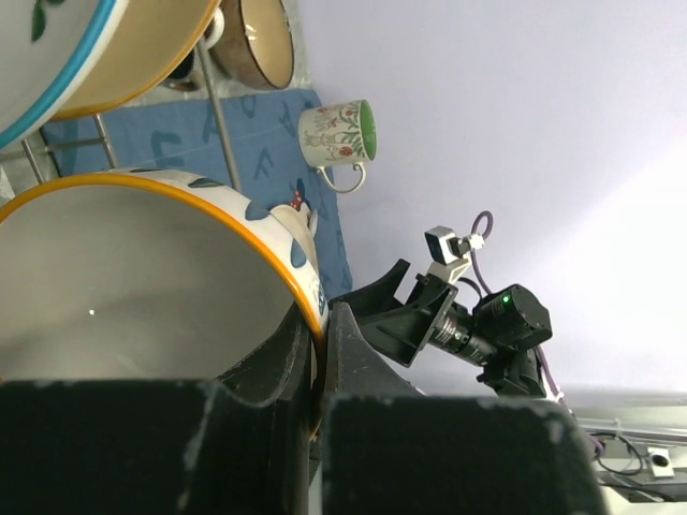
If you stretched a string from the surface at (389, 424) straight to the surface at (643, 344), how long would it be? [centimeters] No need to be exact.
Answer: approximately 101 centimetres
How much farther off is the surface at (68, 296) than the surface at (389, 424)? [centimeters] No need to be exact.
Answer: approximately 12 centimetres
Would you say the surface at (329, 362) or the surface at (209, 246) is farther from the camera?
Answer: the surface at (209, 246)
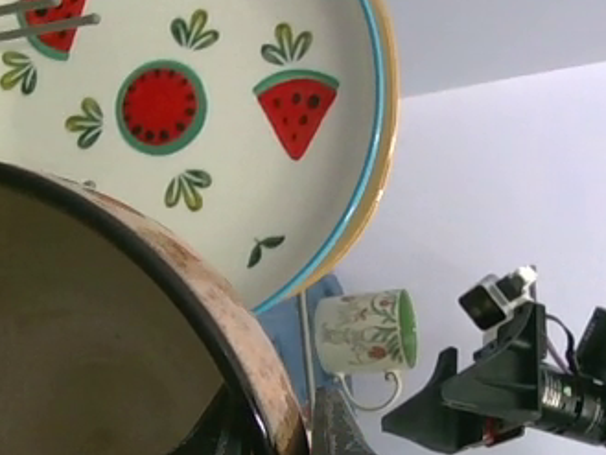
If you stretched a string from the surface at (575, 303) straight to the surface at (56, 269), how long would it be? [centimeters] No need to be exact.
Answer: approximately 89 centimetres
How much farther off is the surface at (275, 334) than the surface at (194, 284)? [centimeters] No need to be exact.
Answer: approximately 65 centimetres
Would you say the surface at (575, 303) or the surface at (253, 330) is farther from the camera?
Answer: the surface at (575, 303)
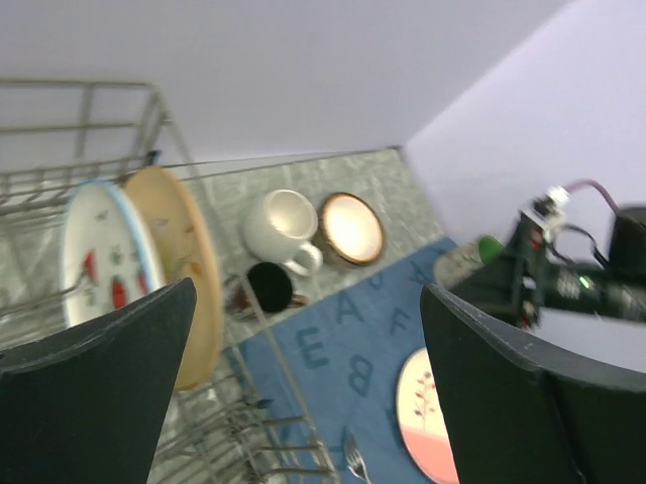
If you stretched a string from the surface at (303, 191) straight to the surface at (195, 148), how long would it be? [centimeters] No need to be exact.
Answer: approximately 21 centimetres
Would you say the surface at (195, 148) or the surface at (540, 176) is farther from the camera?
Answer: the surface at (540, 176)
